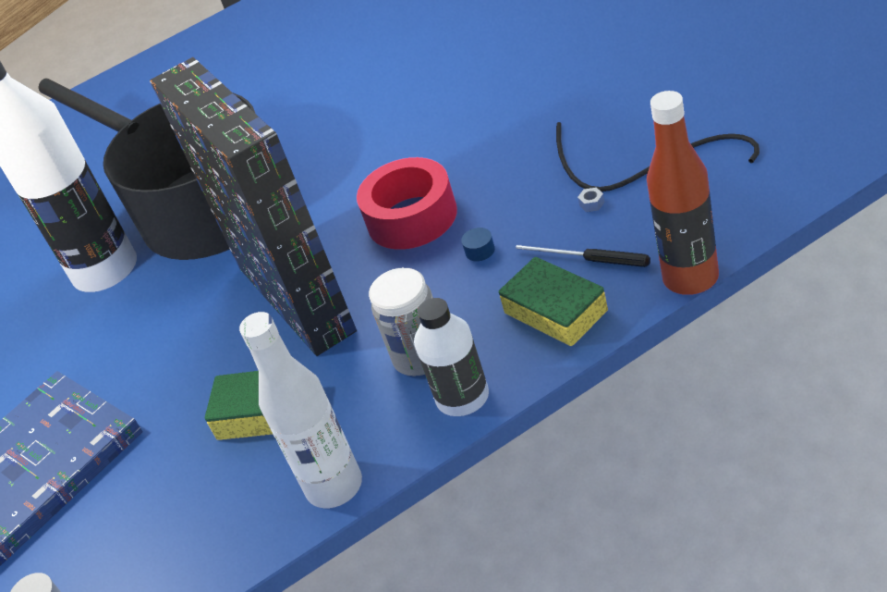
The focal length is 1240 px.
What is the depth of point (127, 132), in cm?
160.1
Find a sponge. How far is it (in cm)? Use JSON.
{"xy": [553, 301], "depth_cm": 130.3}
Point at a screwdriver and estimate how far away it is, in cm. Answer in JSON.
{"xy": [601, 255], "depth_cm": 136.8}
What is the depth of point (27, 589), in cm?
115.6
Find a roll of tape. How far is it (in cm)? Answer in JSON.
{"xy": [399, 189], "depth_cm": 152.9}
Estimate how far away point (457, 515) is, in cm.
234.5
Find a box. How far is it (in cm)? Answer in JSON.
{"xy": [255, 203], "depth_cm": 123.1}
